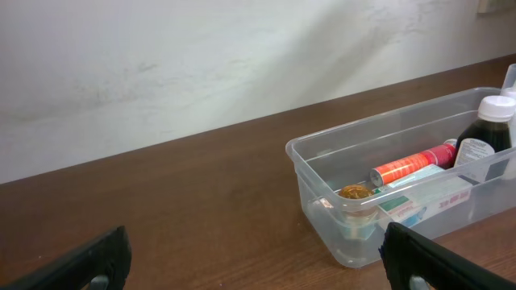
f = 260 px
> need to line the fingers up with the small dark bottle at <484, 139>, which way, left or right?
right
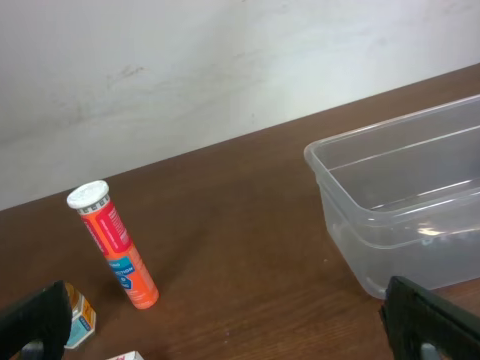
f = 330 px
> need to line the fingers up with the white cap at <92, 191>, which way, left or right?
left
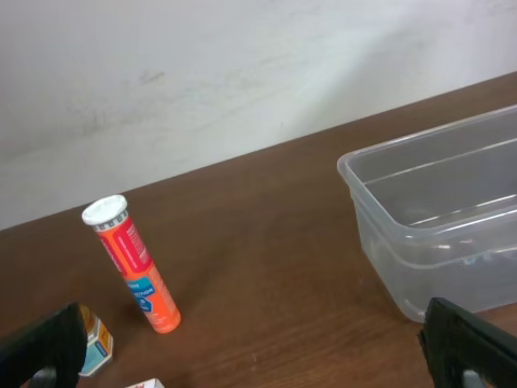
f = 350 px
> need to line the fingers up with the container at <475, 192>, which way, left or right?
right
